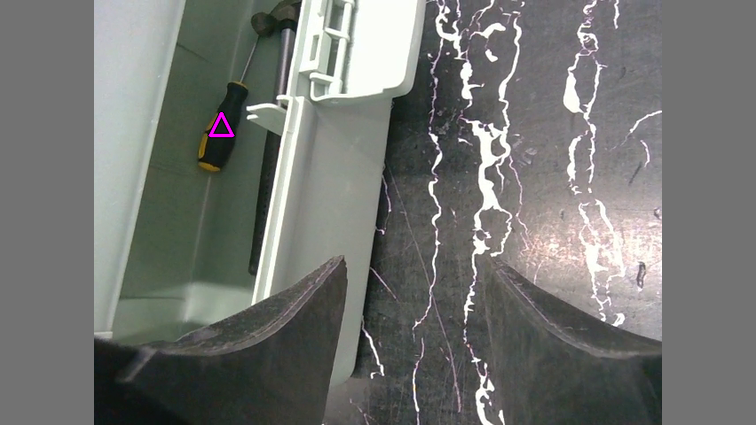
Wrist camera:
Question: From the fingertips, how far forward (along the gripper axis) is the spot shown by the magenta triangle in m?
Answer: Roughly 0.18 m ahead of the tips.

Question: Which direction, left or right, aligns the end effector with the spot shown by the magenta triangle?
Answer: The answer is left.

